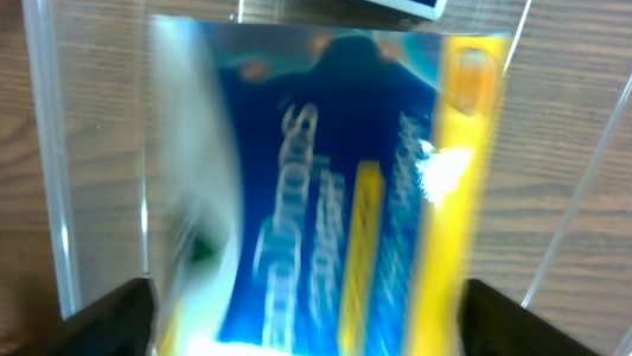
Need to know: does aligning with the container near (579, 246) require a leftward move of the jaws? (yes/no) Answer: No.
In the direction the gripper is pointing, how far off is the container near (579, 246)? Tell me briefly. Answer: 7.4 cm or so.
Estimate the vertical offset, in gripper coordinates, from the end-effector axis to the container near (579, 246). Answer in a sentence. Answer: Shift 3.9 cm down.
